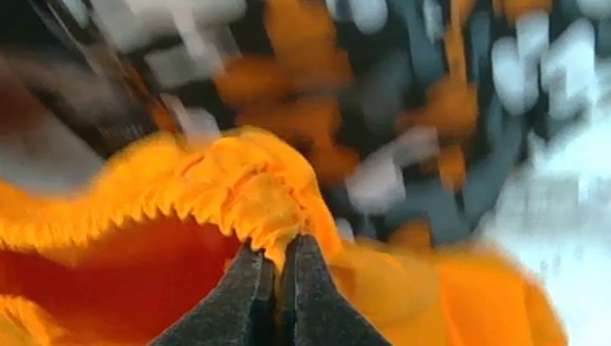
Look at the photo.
### Depth estimate for the surface at [169, 338], please.
About 91 millimetres.

### Say the depth of the surface at [560, 263].
Approximately 362 millimetres.

### What depth would a depth sensor at the camera report for the surface at [18, 205]?
Maybe 165 millimetres.

